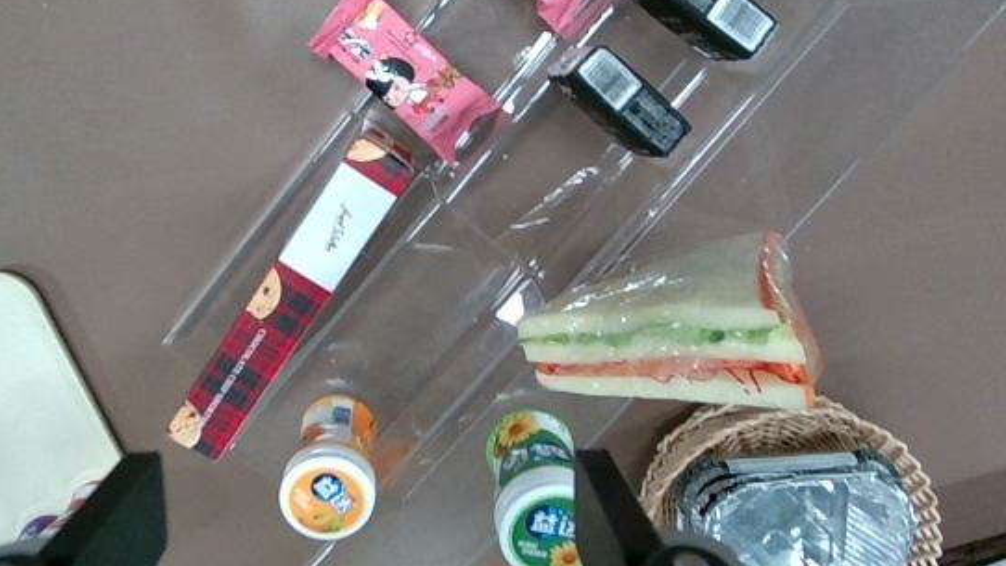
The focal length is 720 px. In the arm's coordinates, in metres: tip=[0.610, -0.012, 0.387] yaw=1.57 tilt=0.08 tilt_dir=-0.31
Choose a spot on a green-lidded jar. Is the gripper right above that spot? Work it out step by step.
Green-lidded jar: pixel (539, 511)
Spot straight below the gripper: (421, 179)
Offset right in the image ≈ 0.059 m
Offset up in the image ≈ -0.128 m
Image right, in the arm's axes = (cos(yaw), sin(yaw)) = (cos(1.57), sin(1.57)) = (0.001, 1.000)
Image up, in the arm's axes = (-sin(yaw), cos(yaw)) = (-1.000, 0.001)
Move = offset right × image right + offset up × image up = 0.059 × (0.001, 1.000) + (-0.128) × (-1.000, 0.001) = (0.128, 0.059) m
New position = tip + move = (0.610, -0.012) + (0.128, 0.059) = (0.738, 0.047) m
Distance to move = √(0.128² + 0.059²) = 0.141 m
Lined up (within 0.02 m)? 0.141 ≥ 0.02, so no
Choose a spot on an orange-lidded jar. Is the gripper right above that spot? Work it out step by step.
Orange-lidded jar: pixel (329, 483)
Spot straight below the gripper: (421, 179)
Offset right in the image ≈ -0.053 m
Offset up in the image ≈ -0.149 m
Image right, in the arm's axes = (cos(yaw), sin(yaw)) = (cos(1.57), sin(1.57)) = (0.001, 1.000)
Image up, in the arm's axes = (-sin(yaw), cos(yaw)) = (-1.000, 0.001)
Move = offset right × image right + offset up × image up = -0.053 × (0.001, 1.000) + (-0.149) × (-1.000, 0.001) = (0.149, -0.053) m
New position = tip + move = (0.610, -0.012) + (0.149, -0.053) = (0.759, -0.065) m
Distance to move = √(0.149² + (-0.053)²) = 0.158 m
Lined up (within 0.02 m)? 0.158 ≥ 0.02, so no
